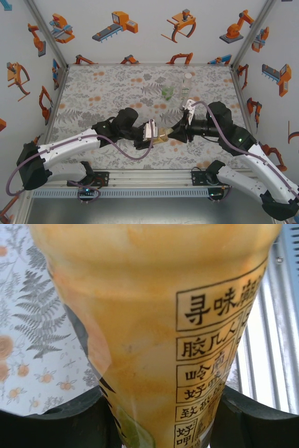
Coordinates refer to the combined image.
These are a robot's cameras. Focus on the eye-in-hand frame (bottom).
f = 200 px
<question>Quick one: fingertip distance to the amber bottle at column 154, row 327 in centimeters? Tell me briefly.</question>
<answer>11 cm in a straight line.</answer>
